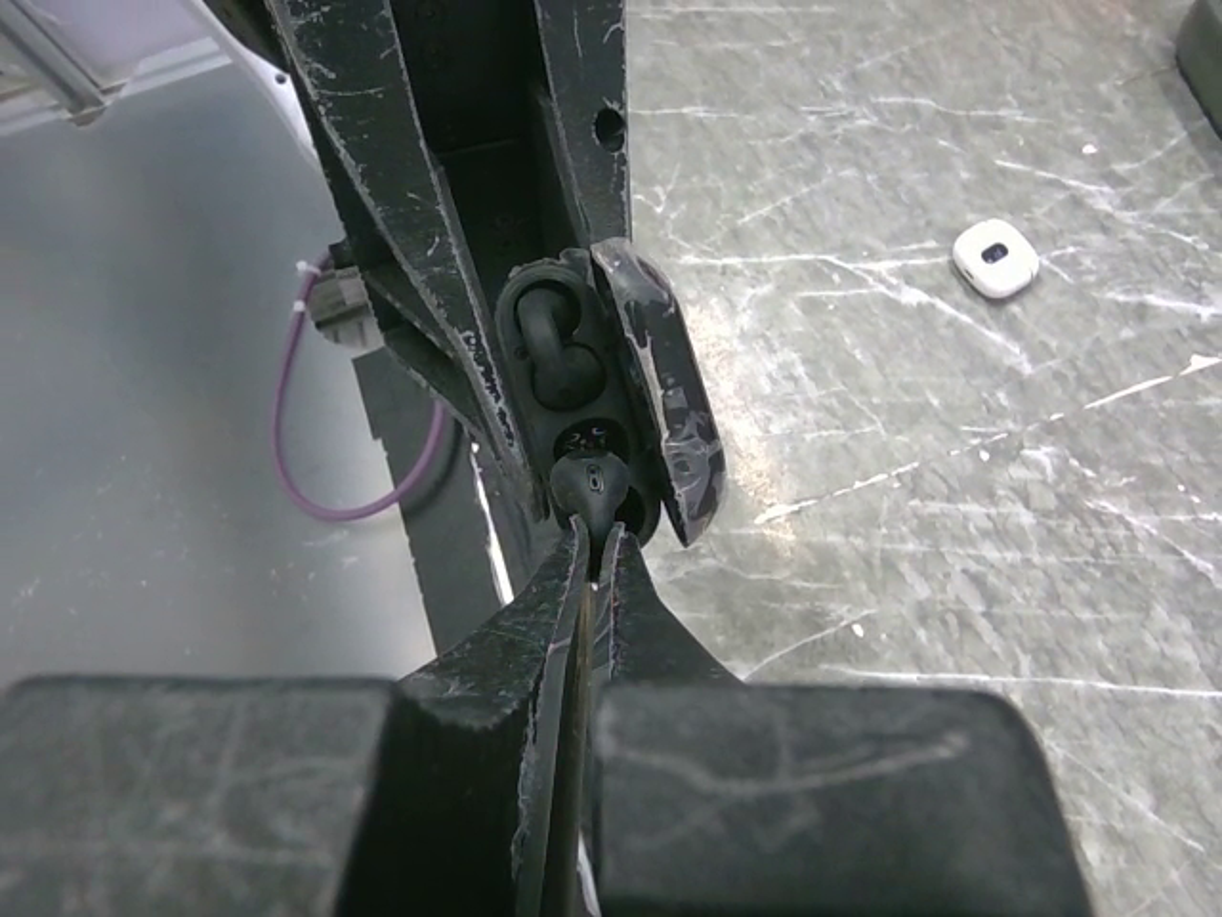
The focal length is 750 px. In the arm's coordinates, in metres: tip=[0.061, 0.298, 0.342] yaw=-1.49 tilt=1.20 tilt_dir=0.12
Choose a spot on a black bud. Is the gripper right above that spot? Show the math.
Black bud: at (592, 488)
Going straight down, the gripper lands at: (667, 655)
Gap right in the image ≈ -0.002 m
Gap up in the image ≈ 0.014 m
Image right, in the arm's axes = (cos(yaw), sin(yaw)) = (cos(-1.49), sin(-1.49)) = (0.081, -0.997)
Image up, in the arm's axes = (-sin(yaw), cos(yaw)) = (0.997, 0.081)
Move = gap right · image right + gap up · image up = -0.002 · (0.081, -0.997) + 0.014 · (0.997, 0.081) = (0.014, 0.003) m
Target = tip + move = (0.061, 0.298) + (0.014, 0.003) = (0.075, 0.301) m
Distance to move = √(0.014² + 0.003²) = 0.014 m
Lined up (within 0.02 m)? 0.014 < 0.02, so yes
